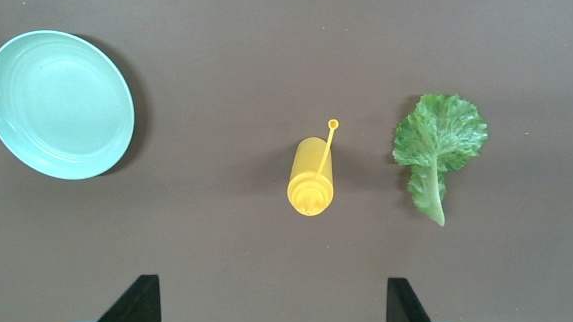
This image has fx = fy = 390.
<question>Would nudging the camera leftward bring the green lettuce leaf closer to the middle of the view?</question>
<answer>no</answer>
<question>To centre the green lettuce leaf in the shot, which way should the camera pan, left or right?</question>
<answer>right</answer>
